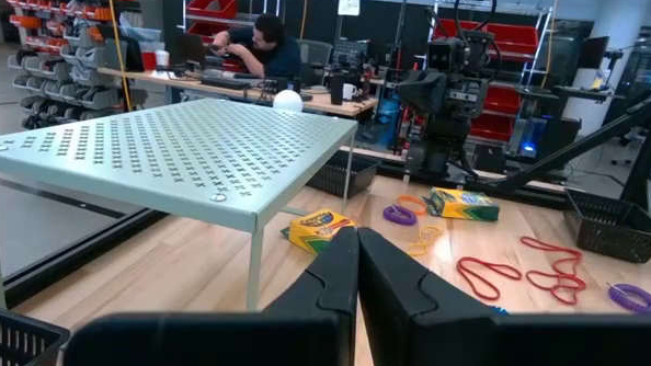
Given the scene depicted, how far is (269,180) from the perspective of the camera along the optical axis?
247 mm

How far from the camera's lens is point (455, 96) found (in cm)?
54.5

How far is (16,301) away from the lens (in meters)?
0.312

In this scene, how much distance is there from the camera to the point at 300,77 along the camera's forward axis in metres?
2.428

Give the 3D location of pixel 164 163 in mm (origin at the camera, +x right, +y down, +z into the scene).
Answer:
(-115, -14, 253)

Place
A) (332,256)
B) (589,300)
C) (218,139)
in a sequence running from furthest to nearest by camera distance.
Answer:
(589,300) → (218,139) → (332,256)

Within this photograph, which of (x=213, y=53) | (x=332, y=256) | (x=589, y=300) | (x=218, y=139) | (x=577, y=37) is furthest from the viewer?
(x=577, y=37)

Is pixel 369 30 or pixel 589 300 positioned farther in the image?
pixel 369 30

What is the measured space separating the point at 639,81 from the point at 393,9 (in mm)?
2450

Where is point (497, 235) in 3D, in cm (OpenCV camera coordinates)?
(26.8, 8.1, 55.3)

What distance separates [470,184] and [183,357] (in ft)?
2.437

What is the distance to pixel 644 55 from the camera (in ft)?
10.929

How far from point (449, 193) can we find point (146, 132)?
0.493m

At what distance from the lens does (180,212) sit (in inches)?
8.11

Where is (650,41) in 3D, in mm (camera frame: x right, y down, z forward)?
(3006, -1313, 3271)

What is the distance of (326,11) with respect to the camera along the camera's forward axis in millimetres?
3661

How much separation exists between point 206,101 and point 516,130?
378.9cm

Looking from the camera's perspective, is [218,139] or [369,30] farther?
[369,30]

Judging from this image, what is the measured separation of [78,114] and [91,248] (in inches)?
109.68

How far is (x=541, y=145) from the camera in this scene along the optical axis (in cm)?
344.1

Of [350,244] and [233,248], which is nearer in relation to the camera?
[350,244]

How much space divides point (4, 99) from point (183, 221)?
13.737ft

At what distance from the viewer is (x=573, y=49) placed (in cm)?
344.2
